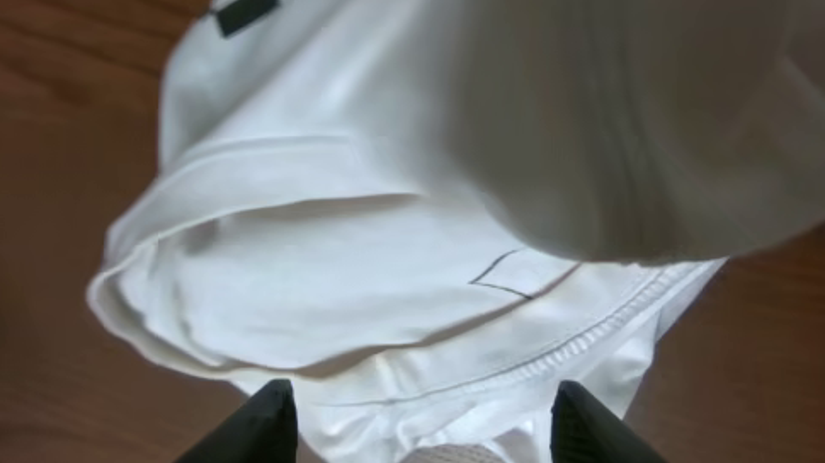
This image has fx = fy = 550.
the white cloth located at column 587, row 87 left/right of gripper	right
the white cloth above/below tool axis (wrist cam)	up 4 centimetres
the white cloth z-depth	16 centimetres
